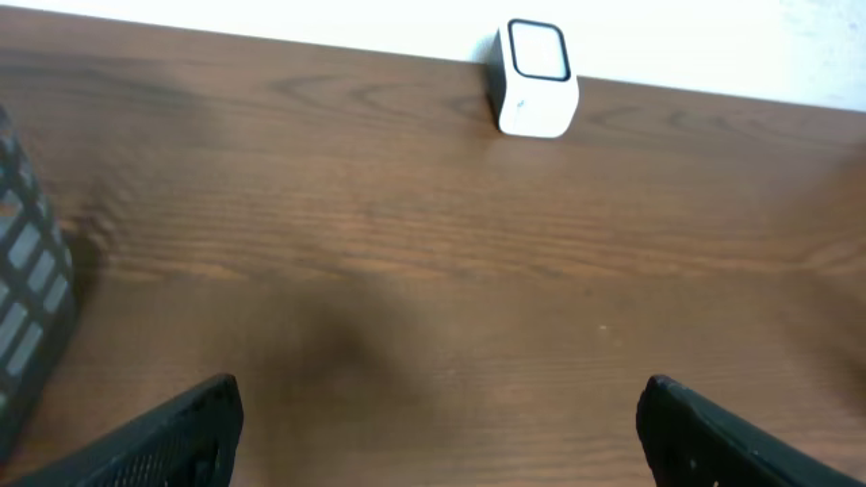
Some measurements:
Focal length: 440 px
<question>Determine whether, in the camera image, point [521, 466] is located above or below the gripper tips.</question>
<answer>In the camera image, point [521, 466] is below the gripper tips.</answer>
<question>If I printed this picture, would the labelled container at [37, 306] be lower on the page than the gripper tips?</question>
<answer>No.</answer>
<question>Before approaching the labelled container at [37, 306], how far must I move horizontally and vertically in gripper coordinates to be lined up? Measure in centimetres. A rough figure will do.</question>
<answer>You'd move 21 centimetres to the left and 6 centimetres down.</answer>
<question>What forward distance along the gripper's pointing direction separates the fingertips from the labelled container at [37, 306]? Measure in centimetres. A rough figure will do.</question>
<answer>Around 12 centimetres forward.</answer>
